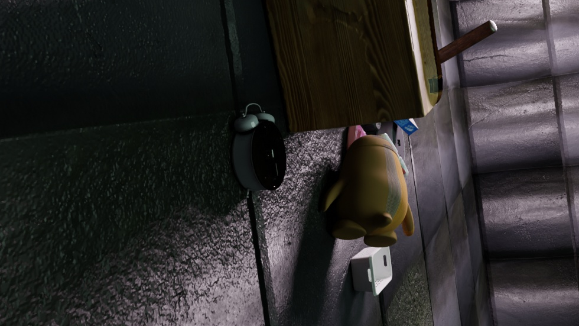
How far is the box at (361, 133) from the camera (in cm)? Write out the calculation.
Edge pixels: (346, 143), (408, 171)
True span ≈ 15.0 cm
Span in the image = √((408 - 346)² + (171 - 143)²) = 68 px
Focal length ≈ 540 px
Distance from the camera = focal length · true span / span in the image = 540 · 15.0 / 68 = 119.1 cm
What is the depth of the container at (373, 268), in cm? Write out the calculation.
Edge pixels: (374, 247), (374, 295)
True span ≈ 9.9 cm
Span in the image = 295 - 247 = 48 px
Distance from the camera = focal length · true span / span in the image = 540 · 9.9 / 48 = 111.4 cm
